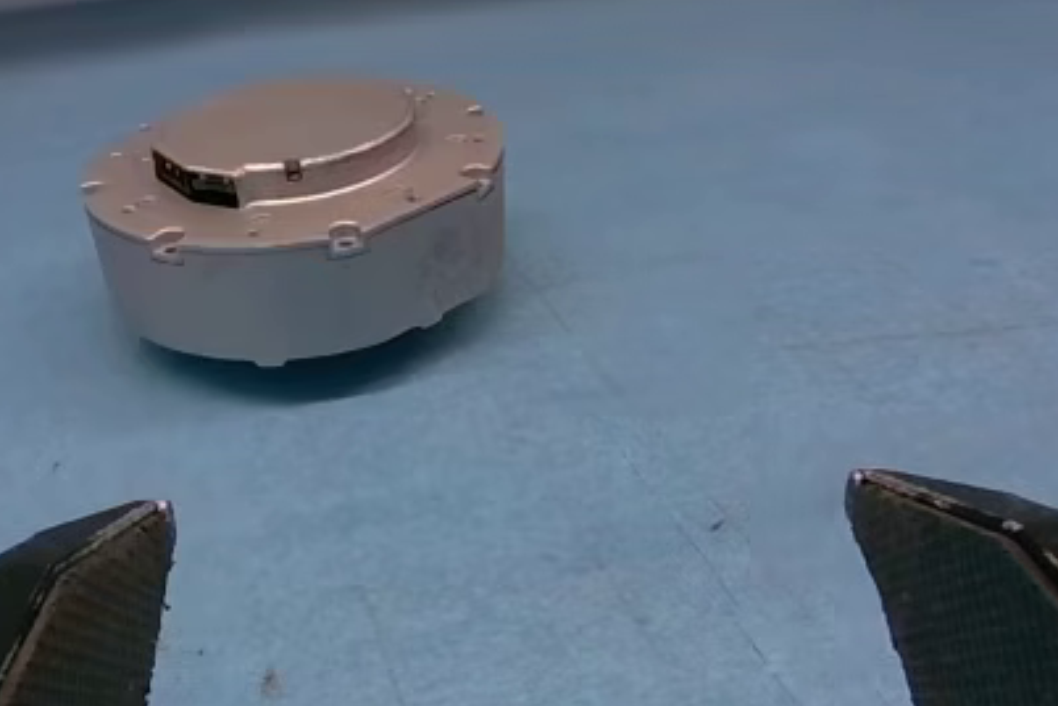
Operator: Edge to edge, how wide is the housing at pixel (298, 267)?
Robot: Around 9.6 centimeters
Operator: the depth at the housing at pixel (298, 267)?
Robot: Around 22.6 centimeters
